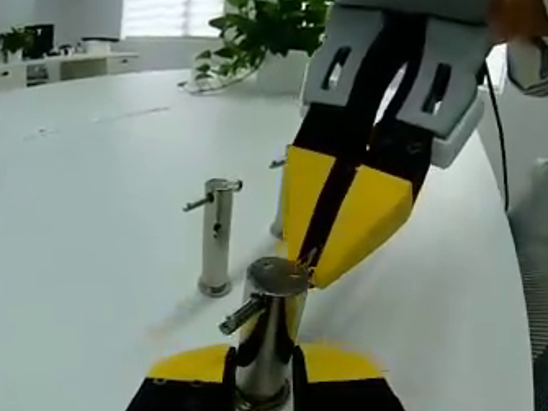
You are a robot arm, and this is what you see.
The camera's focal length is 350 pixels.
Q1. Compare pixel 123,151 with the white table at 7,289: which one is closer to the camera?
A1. white table at 7,289

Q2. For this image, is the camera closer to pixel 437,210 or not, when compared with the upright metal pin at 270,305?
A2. no

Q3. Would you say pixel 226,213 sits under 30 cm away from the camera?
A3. yes

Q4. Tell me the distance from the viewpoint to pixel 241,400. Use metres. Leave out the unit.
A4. 0.121

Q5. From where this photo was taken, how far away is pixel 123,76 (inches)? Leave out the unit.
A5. 42.0

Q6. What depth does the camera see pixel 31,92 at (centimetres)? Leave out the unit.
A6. 72.4

